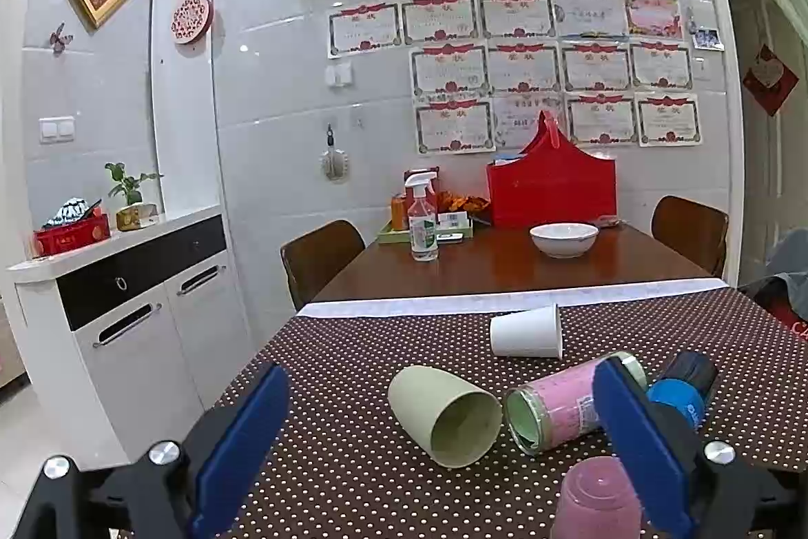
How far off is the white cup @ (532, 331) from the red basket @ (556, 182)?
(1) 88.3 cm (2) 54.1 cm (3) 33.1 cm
1

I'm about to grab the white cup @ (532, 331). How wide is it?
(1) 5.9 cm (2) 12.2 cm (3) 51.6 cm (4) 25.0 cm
1

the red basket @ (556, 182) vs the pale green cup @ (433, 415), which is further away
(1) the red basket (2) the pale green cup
1

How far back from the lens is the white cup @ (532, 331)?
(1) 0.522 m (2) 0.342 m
1

